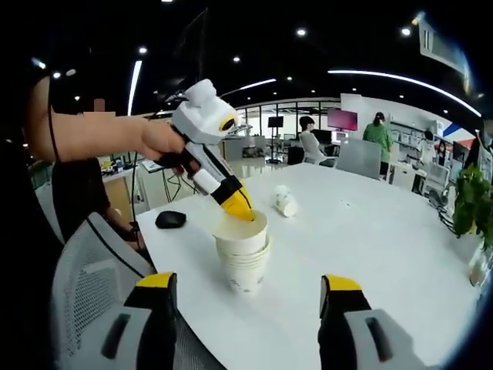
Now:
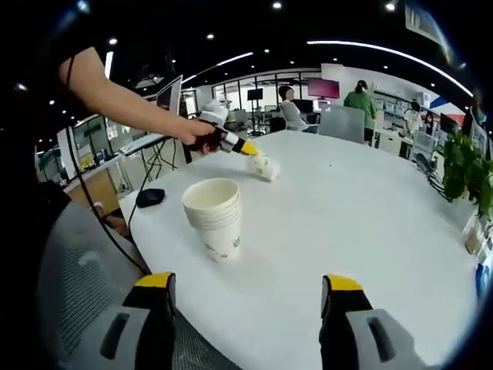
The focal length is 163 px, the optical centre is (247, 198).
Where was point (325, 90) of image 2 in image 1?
[344, 122]
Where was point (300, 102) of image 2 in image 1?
[319, 133]
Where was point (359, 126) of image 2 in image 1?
[375, 160]
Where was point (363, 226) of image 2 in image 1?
[374, 267]
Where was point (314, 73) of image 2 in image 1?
[334, 103]
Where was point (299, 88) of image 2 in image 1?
[318, 117]
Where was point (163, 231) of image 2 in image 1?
[184, 257]
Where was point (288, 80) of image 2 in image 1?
[308, 109]
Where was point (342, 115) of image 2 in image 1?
[359, 149]
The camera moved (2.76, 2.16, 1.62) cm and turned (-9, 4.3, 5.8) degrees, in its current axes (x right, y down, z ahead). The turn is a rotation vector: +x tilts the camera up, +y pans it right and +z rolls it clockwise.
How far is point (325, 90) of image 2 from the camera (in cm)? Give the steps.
In image 1: (344, 122)
Lens distortion: too large to triangulate
Estimated depth ≈ 218.2 cm
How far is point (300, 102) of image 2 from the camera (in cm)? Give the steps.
In image 1: (319, 133)
Lens distortion: too large to triangulate
Estimated depth ≈ 384.1 cm
